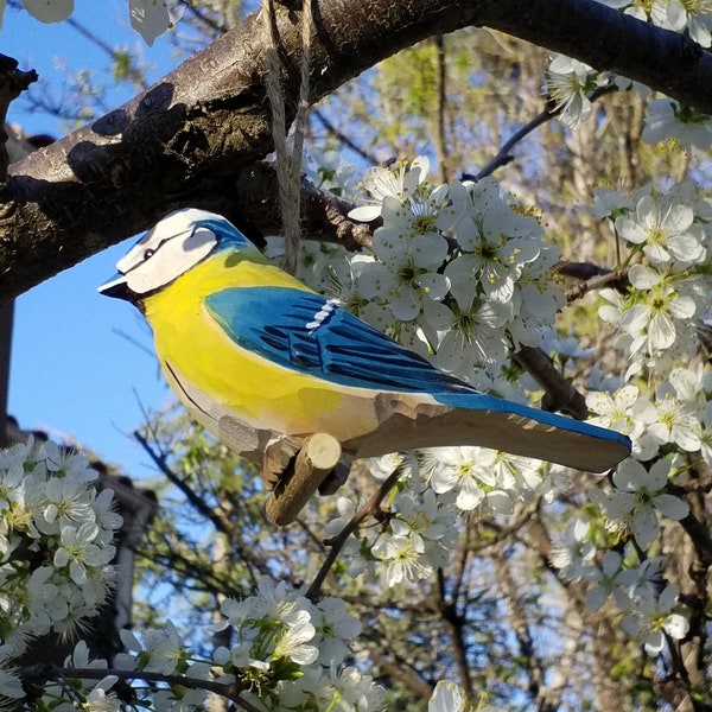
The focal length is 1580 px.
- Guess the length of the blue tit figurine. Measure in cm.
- about 15.0 centimetres
